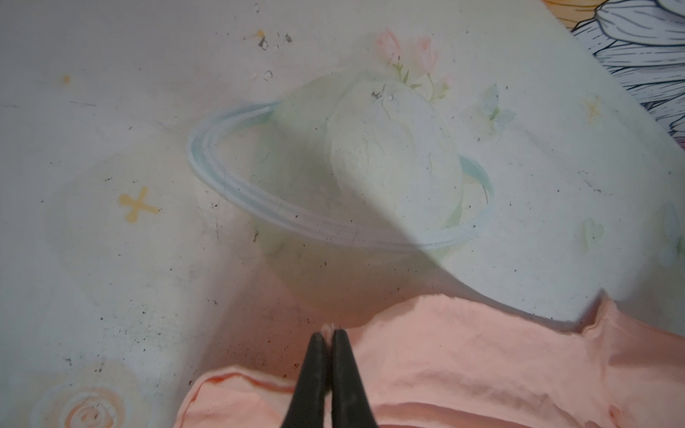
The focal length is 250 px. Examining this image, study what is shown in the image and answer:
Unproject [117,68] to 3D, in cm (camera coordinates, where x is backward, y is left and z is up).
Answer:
(-15.3, 14.6, 8.8)

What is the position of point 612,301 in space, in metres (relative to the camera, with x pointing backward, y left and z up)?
(-0.328, -0.325, -0.099)

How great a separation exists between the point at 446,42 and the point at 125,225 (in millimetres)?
296

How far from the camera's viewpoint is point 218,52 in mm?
172

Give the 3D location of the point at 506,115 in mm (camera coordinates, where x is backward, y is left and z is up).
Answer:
(-264, -167, 94)

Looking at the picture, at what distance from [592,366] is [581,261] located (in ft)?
0.358

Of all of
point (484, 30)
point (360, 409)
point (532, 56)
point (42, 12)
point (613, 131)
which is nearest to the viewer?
point (360, 409)

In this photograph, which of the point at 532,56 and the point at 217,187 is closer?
the point at 217,187

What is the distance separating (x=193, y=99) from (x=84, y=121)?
65mm

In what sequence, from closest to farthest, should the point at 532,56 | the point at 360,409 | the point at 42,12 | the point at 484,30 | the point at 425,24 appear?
the point at 360,409, the point at 42,12, the point at 425,24, the point at 484,30, the point at 532,56

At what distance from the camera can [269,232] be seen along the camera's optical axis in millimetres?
192

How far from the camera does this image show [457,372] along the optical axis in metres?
0.243

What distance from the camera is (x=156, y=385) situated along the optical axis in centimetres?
17.3

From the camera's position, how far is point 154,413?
17.3 centimetres

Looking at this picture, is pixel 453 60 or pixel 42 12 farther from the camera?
pixel 453 60

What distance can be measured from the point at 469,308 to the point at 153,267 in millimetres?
266

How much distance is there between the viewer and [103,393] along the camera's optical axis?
16.3 cm

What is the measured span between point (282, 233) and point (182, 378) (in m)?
0.118

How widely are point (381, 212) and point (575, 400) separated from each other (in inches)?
11.98

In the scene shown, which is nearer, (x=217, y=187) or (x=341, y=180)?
(x=217, y=187)

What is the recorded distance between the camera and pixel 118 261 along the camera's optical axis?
0.525 ft

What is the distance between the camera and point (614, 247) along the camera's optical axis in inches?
13.11

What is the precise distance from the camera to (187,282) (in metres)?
0.175
